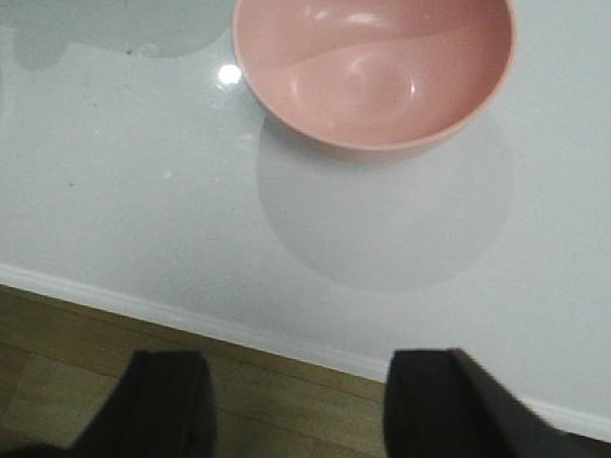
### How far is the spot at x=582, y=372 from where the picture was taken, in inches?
about 12.2 inches

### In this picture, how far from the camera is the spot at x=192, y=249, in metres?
about 0.330 metres

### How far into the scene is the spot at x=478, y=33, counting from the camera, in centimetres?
about 33.9 centimetres

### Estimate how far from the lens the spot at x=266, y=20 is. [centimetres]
about 32.9 centimetres

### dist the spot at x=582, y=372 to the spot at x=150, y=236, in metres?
about 0.221 metres

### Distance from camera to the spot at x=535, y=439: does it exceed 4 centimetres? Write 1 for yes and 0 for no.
1

